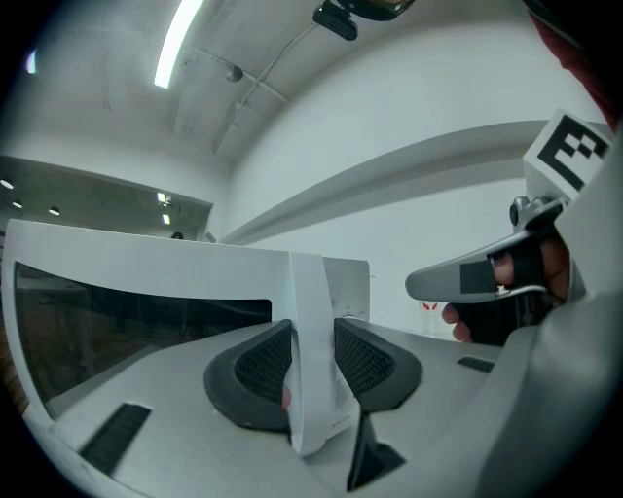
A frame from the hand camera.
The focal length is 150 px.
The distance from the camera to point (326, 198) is 91.1 centimetres.
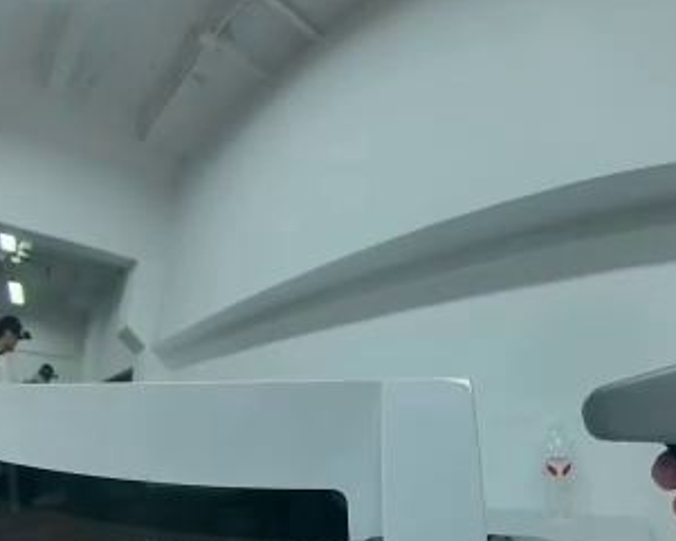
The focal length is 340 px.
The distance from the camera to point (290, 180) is 150.7 centimetres.
